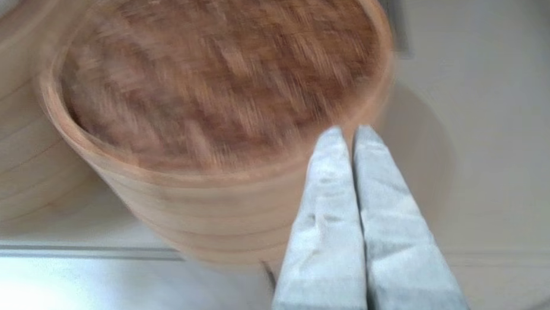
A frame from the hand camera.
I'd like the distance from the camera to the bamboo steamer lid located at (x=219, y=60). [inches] 12.2 in
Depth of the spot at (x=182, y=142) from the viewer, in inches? 10.8 in
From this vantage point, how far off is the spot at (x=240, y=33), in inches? 12.6 in
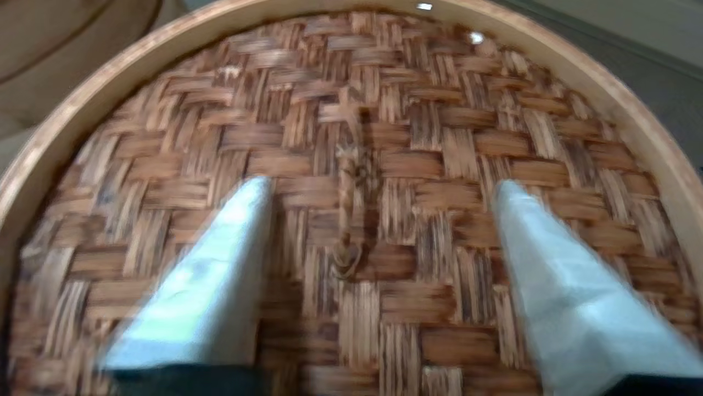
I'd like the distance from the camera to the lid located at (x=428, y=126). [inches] 5.9 in
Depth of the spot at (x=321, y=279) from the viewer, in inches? 4.7 in
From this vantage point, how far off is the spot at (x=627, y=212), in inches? 5.3 in
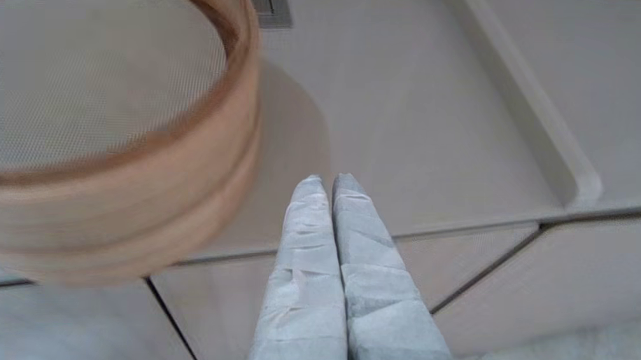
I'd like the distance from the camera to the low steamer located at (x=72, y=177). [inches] 8.4 in
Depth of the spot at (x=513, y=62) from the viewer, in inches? 19.3 in
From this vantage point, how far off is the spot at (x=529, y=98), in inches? 18.3 in
